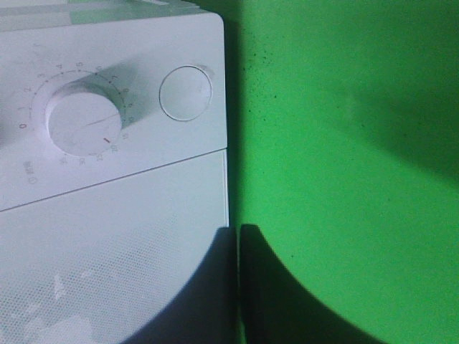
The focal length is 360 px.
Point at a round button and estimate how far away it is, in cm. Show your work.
Pixel: (185, 92)
Opposite edges: (185, 67), (185, 120)
Apparent span = 120 − 67 = 53 px
Physical span ≈ 3.3 cm
Depth = focal length × physical span / apparent span = 360 × 3.3 / 53 = 22.4 cm
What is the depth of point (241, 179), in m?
0.27
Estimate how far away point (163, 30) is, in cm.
19.7
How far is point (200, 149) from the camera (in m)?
0.24
